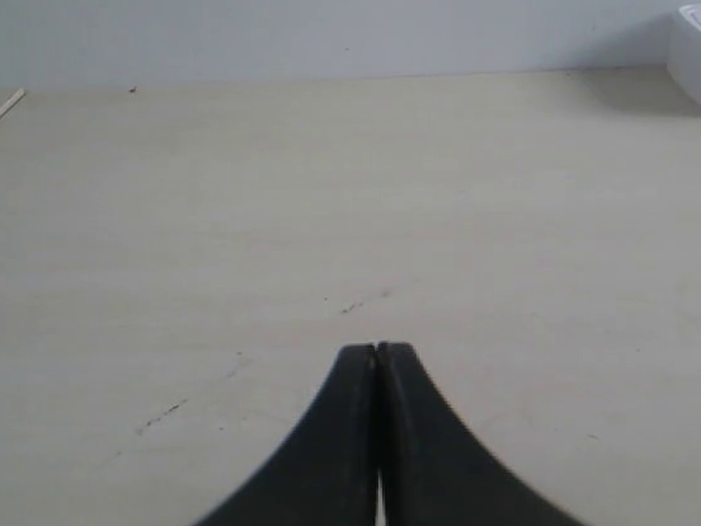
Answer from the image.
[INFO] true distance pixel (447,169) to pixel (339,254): 14 cm
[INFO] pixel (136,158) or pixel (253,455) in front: pixel (253,455)
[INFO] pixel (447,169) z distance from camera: 50 cm
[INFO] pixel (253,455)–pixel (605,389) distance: 18 cm
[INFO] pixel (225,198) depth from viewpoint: 49 cm
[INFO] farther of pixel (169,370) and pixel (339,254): pixel (339,254)
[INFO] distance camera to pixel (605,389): 32 cm
